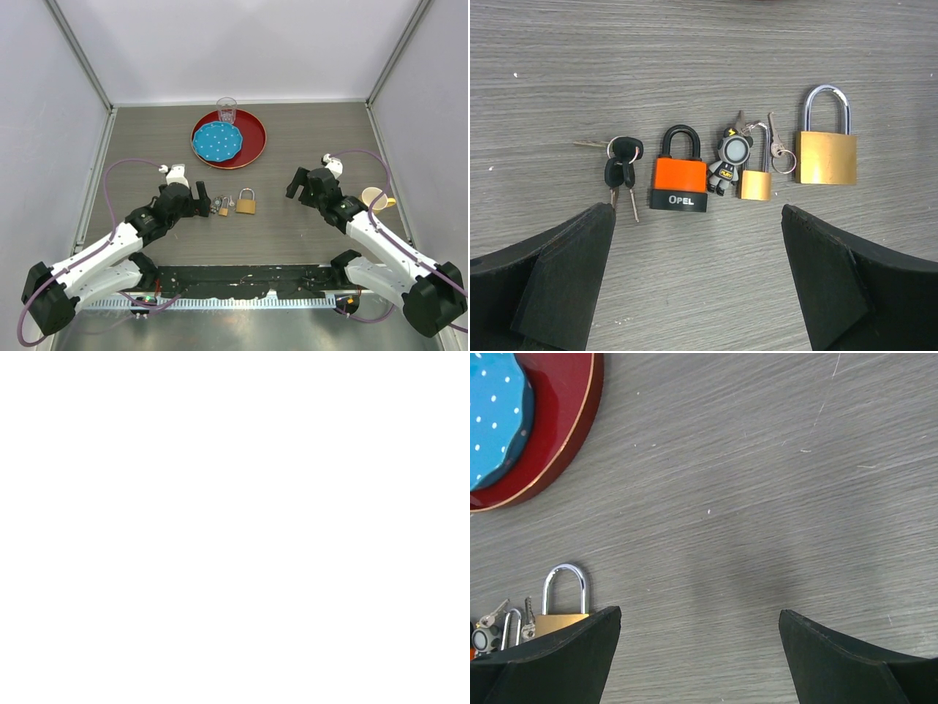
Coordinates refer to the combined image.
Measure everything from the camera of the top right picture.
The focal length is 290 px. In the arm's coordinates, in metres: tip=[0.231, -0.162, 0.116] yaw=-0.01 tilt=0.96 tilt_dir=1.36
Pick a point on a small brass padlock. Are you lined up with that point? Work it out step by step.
Small brass padlock: at (754, 183)
Where the gripper would land, going straight down: (670, 205)
Error right in the picture ≈ 0.077 m
Error up in the picture ≈ 0.019 m
Picture right, in the arm's axes = (cos(yaw), sin(yaw)) = (cos(-0.01), sin(-0.01)) = (1.000, -0.010)
Picture up, in the arm's axes = (-sin(yaw), cos(yaw)) = (0.010, 1.000)
Move = error right × picture right + error up × picture up = 0.077 × (1.000, -0.010) + 0.019 × (0.010, 1.000) = (0.077, 0.018) m
Goal = tip + move = (0.231, -0.162) + (0.077, 0.018) = (0.308, -0.144) m
Distance to move = √(0.077² + 0.018²) = 0.079 m
Lined up (within 0.02 m)? 0.079 ≥ 0.02, so no
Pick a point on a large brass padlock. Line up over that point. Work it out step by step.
Large brass padlock: at (826, 155)
Where the gripper would land, going straight down: (670, 205)
Error right in the picture ≈ 0.151 m
Error up in the picture ≈ 0.047 m
Picture right, in the arm's axes = (cos(yaw), sin(yaw)) = (cos(-0.01), sin(-0.01)) = (1.000, -0.010)
Picture up, in the arm's axes = (-sin(yaw), cos(yaw)) = (0.010, 1.000)
Move = error right × picture right + error up × picture up = 0.151 × (1.000, -0.010) + 0.047 × (0.010, 1.000) = (0.151, 0.045) m
Goal = tip + move = (0.231, -0.162) + (0.151, 0.045) = (0.382, -0.117) m
Distance to move = √(0.151² + 0.045²) = 0.158 m
Already lined up (within 0.02 m)? 0.158 ≥ 0.02, so no
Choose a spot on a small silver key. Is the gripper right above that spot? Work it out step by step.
Small silver key: at (776, 137)
Where the gripper would land, going straight down: (670, 205)
Error right in the picture ≈ 0.104 m
Error up in the picture ≈ 0.064 m
Picture right, in the arm's axes = (cos(yaw), sin(yaw)) = (cos(-0.01), sin(-0.01)) = (1.000, -0.010)
Picture up, in the arm's axes = (-sin(yaw), cos(yaw)) = (0.010, 1.000)
Move = error right × picture right + error up × picture up = 0.104 × (1.000, -0.010) + 0.064 × (0.010, 1.000) = (0.105, 0.063) m
Goal = tip + move = (0.231, -0.162) + (0.105, 0.063) = (0.336, -0.099) m
Distance to move = √(0.105² + 0.063²) = 0.122 m
Lined up (within 0.02 m)? 0.122 ≥ 0.02, so no
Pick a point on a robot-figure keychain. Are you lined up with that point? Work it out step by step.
Robot-figure keychain: at (728, 157)
Where the gripper would land, going straight down: (670, 205)
Error right in the picture ≈ 0.050 m
Error up in the picture ≈ 0.040 m
Picture right, in the arm's axes = (cos(yaw), sin(yaw)) = (cos(-0.01), sin(-0.01)) = (1.000, -0.010)
Picture up, in the arm's axes = (-sin(yaw), cos(yaw)) = (0.010, 1.000)
Move = error right × picture right + error up × picture up = 0.050 × (1.000, -0.010) + 0.040 × (0.010, 1.000) = (0.050, 0.040) m
Goal = tip + move = (0.231, -0.162) + (0.050, 0.040) = (0.281, -0.122) m
Distance to move = √(0.050² + 0.040²) = 0.064 m
Lined up (within 0.02 m)? 0.064 ≥ 0.02, so no
